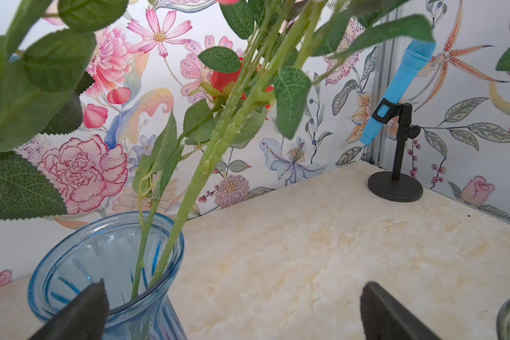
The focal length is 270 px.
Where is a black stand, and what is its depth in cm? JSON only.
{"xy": [394, 186], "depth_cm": 62.0}
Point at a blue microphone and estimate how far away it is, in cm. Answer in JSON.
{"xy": [418, 54], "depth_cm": 52.1}
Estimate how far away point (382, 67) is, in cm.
72.9
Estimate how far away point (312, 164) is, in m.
0.72
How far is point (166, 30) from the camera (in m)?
0.47
